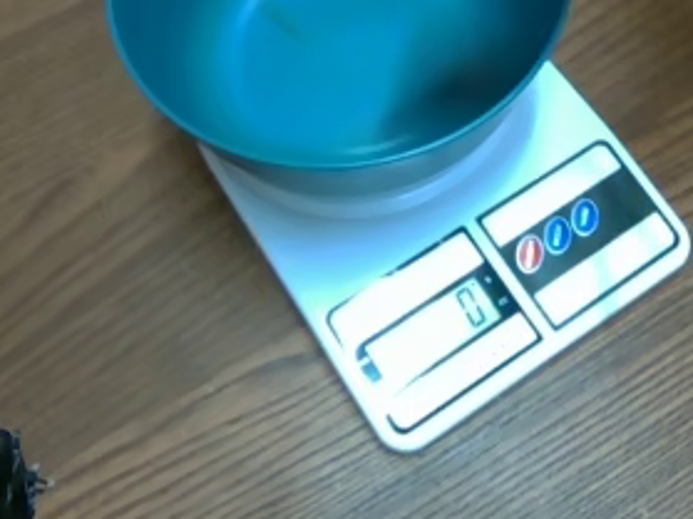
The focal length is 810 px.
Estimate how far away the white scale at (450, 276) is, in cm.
34.7
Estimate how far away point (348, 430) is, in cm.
32.2
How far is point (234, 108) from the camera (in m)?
0.33
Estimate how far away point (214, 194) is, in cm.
36.6
